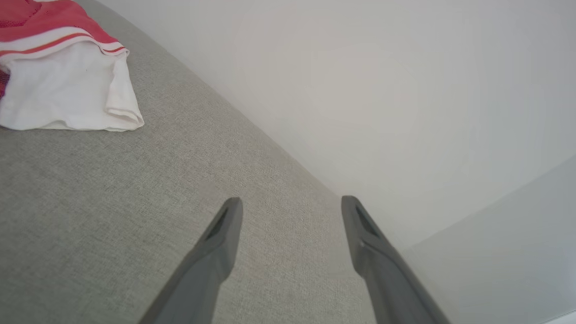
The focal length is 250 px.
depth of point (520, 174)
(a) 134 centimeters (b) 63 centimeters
b
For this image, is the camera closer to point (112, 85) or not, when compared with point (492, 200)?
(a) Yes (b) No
a
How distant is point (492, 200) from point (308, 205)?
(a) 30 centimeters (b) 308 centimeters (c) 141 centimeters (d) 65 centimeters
d
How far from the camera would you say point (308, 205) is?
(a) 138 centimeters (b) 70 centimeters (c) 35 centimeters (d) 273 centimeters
c
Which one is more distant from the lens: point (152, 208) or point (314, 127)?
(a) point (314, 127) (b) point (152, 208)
a
